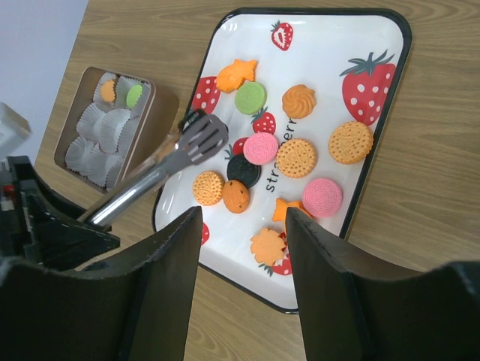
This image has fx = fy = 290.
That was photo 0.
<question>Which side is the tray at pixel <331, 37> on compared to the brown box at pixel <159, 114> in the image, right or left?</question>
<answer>right</answer>
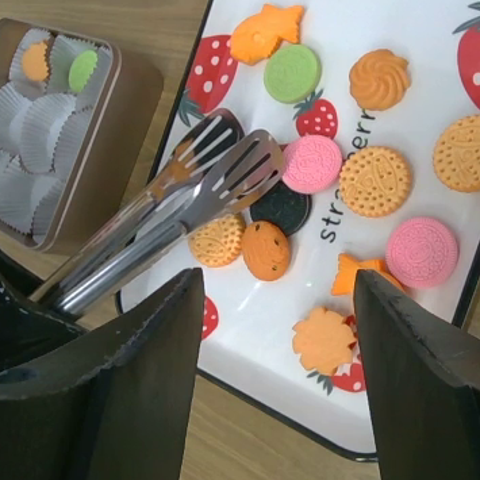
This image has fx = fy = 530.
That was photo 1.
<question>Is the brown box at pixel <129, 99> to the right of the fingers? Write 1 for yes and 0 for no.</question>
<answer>0</answer>
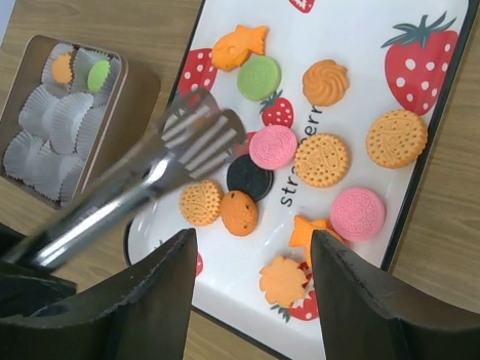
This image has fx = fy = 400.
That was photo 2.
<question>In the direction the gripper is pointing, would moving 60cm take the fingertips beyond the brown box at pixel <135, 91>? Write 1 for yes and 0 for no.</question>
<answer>1</answer>
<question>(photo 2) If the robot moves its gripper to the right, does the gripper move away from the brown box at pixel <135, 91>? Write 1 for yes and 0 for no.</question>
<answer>1</answer>
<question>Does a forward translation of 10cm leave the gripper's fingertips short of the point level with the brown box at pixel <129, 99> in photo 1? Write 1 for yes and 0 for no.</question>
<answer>1</answer>
